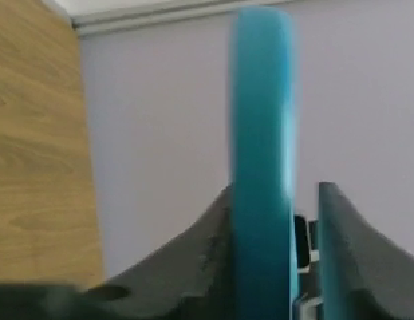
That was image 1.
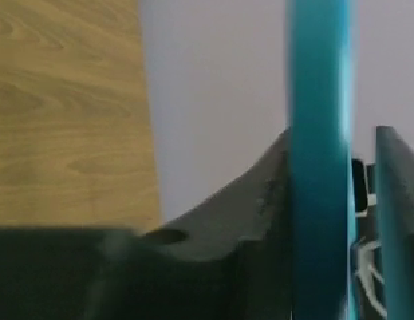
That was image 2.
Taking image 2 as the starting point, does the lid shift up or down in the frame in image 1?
Down
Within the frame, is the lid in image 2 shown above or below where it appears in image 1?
Above
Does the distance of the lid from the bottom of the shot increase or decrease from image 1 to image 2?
Increase
